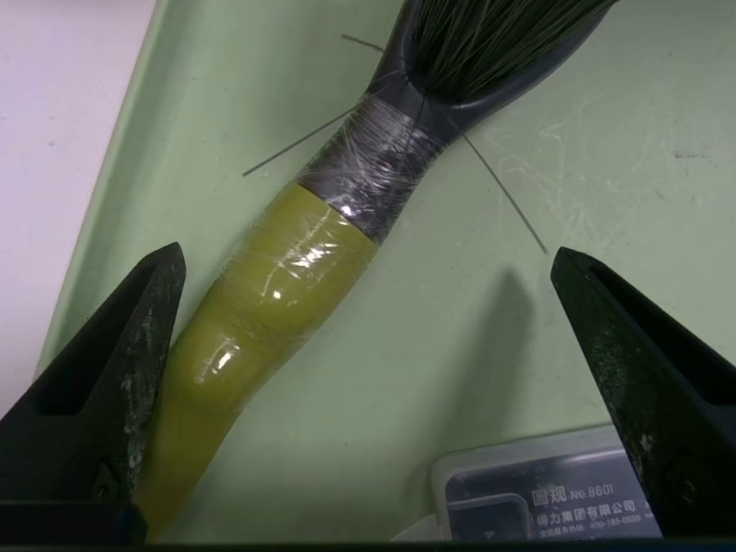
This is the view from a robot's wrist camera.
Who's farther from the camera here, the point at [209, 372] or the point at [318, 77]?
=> the point at [318, 77]
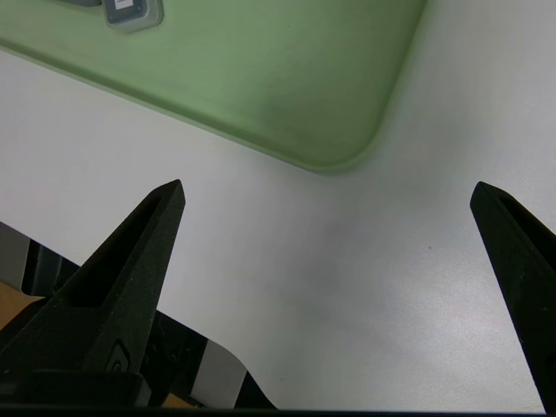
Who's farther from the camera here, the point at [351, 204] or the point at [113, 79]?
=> the point at [113, 79]
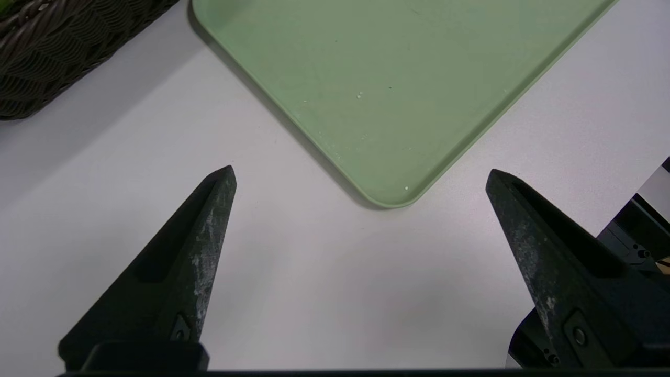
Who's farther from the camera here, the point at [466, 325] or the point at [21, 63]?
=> the point at [466, 325]
